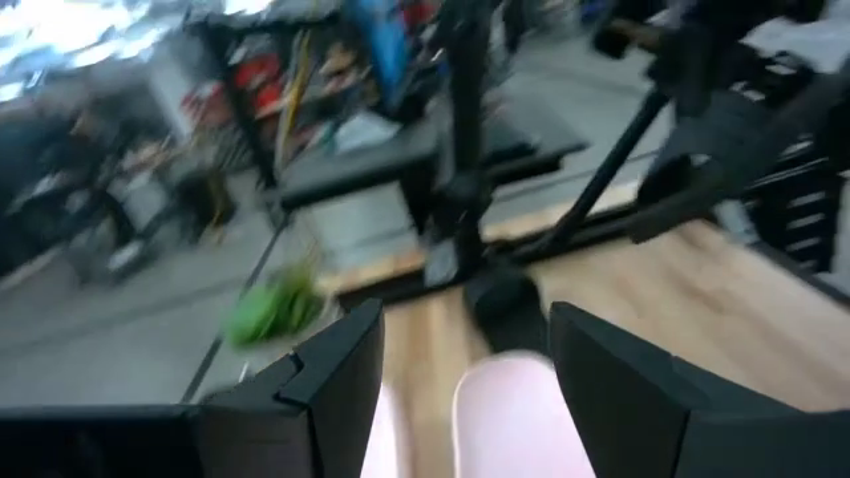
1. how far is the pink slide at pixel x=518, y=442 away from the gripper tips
About 6.5 inches straight-line.
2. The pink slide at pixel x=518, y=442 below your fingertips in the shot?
Yes.
